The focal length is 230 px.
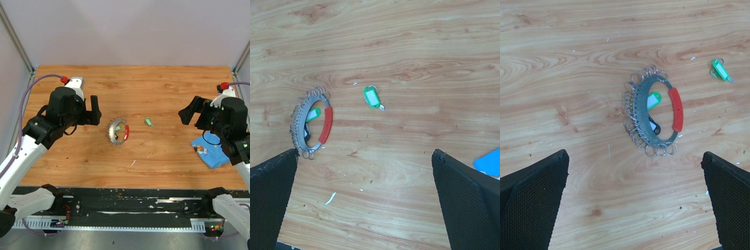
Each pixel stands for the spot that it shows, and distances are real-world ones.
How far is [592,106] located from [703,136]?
21.0cm

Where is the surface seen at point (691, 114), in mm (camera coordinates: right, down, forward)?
(125, -20, 413)

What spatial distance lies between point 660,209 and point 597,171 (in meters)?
0.128

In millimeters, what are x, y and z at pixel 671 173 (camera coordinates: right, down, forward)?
(83, 86, 396)

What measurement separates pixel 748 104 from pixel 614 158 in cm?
28.3

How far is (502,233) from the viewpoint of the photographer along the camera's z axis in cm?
7.7

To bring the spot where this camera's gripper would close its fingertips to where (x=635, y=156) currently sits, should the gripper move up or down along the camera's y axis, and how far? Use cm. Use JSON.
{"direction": "down", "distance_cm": 3.5}

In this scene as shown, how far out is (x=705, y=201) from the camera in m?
0.398

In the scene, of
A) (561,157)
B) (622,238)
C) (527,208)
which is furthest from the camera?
(622,238)

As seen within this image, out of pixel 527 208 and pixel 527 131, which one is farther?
pixel 527 131

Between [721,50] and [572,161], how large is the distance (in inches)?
13.94

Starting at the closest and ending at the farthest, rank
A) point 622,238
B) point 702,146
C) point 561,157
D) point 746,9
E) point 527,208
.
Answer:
1. point 527,208
2. point 561,157
3. point 622,238
4. point 702,146
5. point 746,9

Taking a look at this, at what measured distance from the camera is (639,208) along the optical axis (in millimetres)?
382

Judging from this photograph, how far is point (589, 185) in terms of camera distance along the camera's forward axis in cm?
37.6

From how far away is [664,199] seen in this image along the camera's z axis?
389 millimetres

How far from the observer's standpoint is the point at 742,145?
41.9 cm

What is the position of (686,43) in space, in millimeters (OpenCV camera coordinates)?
(118, -157, 429)

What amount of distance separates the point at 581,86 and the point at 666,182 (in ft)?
0.738

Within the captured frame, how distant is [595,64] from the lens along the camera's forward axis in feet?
1.315

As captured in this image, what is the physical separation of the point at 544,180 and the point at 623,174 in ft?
0.927

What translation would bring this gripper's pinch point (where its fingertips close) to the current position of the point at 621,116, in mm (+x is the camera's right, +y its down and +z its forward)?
(-11, -35, 248)

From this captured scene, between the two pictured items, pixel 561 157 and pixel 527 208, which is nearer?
pixel 527 208

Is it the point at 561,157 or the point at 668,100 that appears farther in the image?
the point at 668,100

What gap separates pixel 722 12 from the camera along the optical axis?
44.7 cm

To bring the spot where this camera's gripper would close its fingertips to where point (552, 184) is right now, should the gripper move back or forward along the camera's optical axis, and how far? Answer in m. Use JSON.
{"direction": "back", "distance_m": 0.028}

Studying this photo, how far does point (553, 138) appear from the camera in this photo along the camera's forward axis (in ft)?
1.238

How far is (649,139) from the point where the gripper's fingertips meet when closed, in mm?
242
